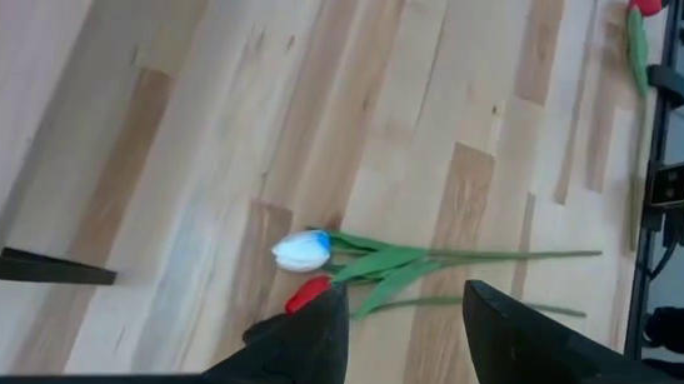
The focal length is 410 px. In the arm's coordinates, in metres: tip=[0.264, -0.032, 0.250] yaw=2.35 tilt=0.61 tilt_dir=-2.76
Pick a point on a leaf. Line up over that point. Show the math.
Leaf: at (392, 257)
Going straight down, the gripper lands at: (310, 311)
Offset right in the image ≈ 0.070 m
Offset up in the image ≈ 0.047 m
Image right, in the arm's axes = (cos(yaw), sin(yaw)) = (cos(2.35), sin(2.35)) = (-0.703, 0.711)
Image up, in the arm's axes = (-sin(yaw), cos(yaw)) = (-0.711, -0.703)
Move = offset right · image right + offset up · image up = 0.070 · (-0.703, 0.711) + 0.047 · (-0.711, -0.703) = (-0.083, 0.017) m
Target = tip + move = (0.264, -0.032) + (-0.083, 0.017) = (0.181, -0.015) m
Distance to move = √((-0.083)² + 0.017²) = 0.085 m
Lined up already (within 0.02 m)? 0.085 ≥ 0.02, so no
